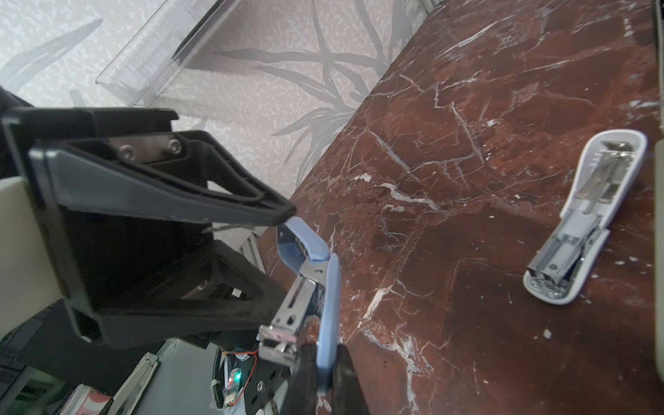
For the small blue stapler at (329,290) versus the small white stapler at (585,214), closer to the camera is the small blue stapler.
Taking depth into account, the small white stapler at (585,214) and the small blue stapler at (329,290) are 7.5 inches apart.
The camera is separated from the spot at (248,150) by 24.6 inches.
